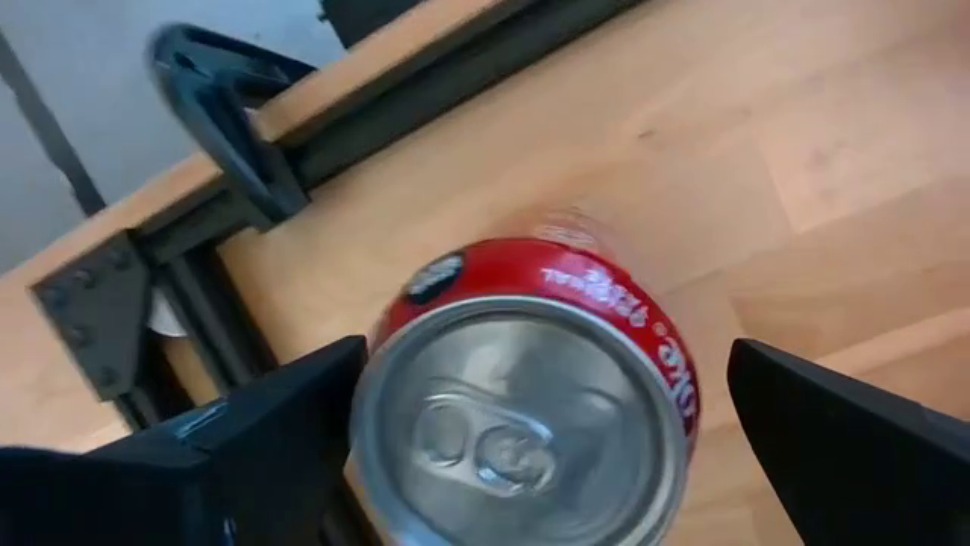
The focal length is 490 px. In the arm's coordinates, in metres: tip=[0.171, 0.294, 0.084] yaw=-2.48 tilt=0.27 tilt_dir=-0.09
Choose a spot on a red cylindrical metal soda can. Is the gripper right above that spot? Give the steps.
Red cylindrical metal soda can: pixel (526, 401)
Where the gripper would land: (534, 363)
Error right in the image ≈ 0.002 m
Error up in the image ≈ 0.005 m (as if seen from straight overhead; perspective puts the point's pixel below the landing spot)
Image right, in the arm's axes = (cos(yaw), sin(yaw)) = (cos(-2.48), sin(-2.48)) = (-0.789, -0.614)
Image up, in the arm's axes = (-sin(yaw), cos(yaw)) = (0.614, -0.789)
Move = error right × image right + error up × image up = 0.002 × (-0.789, -0.614) + 0.005 × (0.614, -0.789) = (0.001, -0.005) m
Target = tip + move = (0.171, 0.294) + (0.001, -0.005) = (0.172, 0.289) m
Distance to move = √(0.001² + (-0.005)²) = 0.005 m
Lined up (within 0.02 m)? 0.005 < 0.02, so yes
